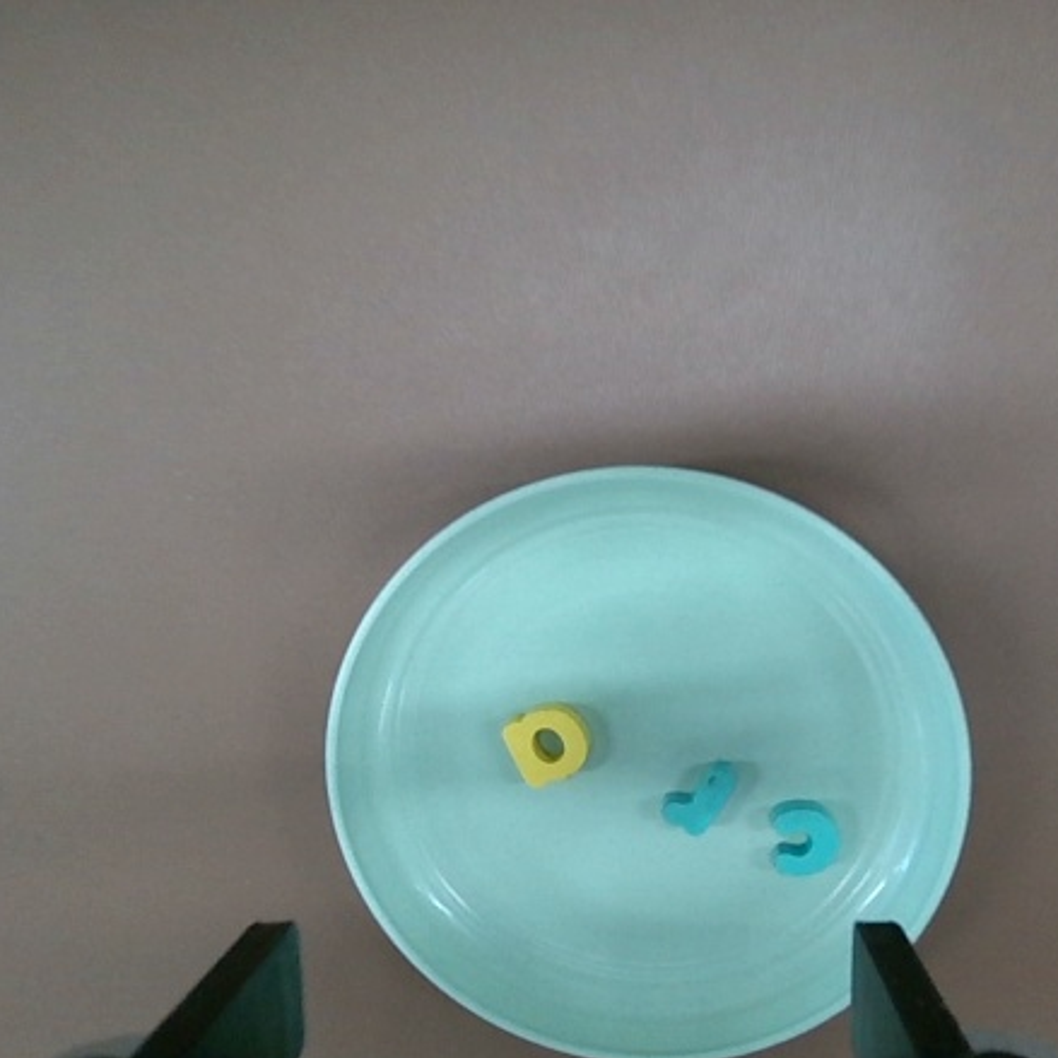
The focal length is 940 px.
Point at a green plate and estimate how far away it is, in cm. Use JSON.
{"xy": [439, 627], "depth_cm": 29.3}
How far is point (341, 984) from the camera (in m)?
0.339
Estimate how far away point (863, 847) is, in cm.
30.3
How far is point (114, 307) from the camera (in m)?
0.291
